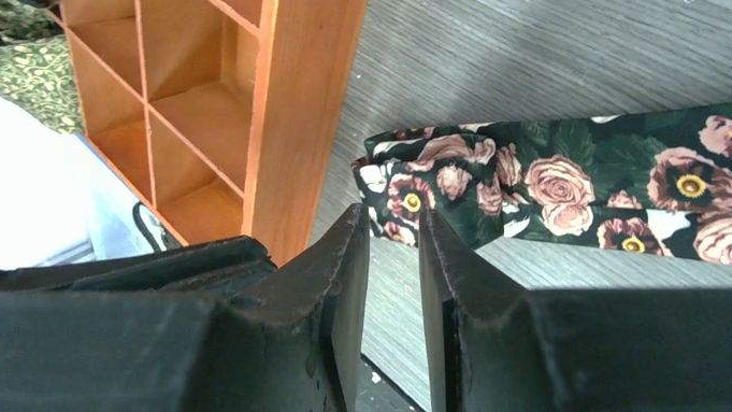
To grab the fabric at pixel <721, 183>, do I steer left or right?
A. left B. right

B

